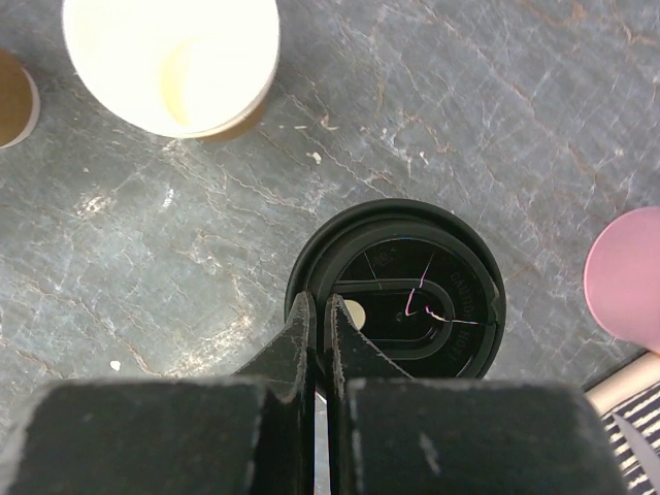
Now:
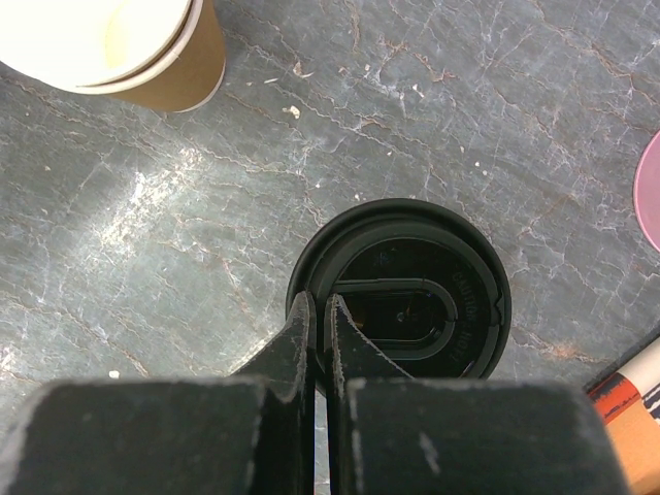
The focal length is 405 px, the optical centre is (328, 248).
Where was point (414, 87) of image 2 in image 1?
[420, 153]
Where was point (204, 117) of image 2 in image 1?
[237, 148]
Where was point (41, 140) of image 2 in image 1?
[84, 144]
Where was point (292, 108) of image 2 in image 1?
[315, 154]
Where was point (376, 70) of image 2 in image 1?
[392, 134]
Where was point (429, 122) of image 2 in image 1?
[429, 185]
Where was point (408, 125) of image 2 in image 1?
[411, 185]
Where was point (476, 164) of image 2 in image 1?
hidden
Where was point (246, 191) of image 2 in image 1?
[263, 219]
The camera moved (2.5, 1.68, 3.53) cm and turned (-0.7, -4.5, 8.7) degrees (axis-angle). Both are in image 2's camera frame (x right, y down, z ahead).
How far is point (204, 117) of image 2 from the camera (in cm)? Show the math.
In image 1: (237, 148)
Lens distortion: small
Corrected for the turn = (237, 148) rotated by (0.7, 4.5, -8.7) degrees = (255, 157)
Parallax in x = 255 - 204 = 51 px
Pixels from centre = 255 - 328 = -73 px
Depth = (focal length * move right - pixels from centre * move ahead) / parallax = (405 * 2.5 - (-73) * 3.53) / 51 = (1012.5 - (-257.69)) / 51 = 1270.19 / 51 = 24.9 cm
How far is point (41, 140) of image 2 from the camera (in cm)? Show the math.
In image 1: (84, 144)
Lens distortion: small
Corrected for the turn = (84, 144) rotated by (0.7, 4.5, -8.7) degrees = (112, 178)
Parallax in x = 112 - 41 = 71 px
Pixels from centre = 112 - 328 = -216 px
Depth = (focal length * move right - pixels from centre * move ahead) / parallax = (405 * 2.5 - (-216) * 3.53) / 71 = (1012.5 - (-762.48)) / 71 = 1774.98 / 71 = 25.0 cm
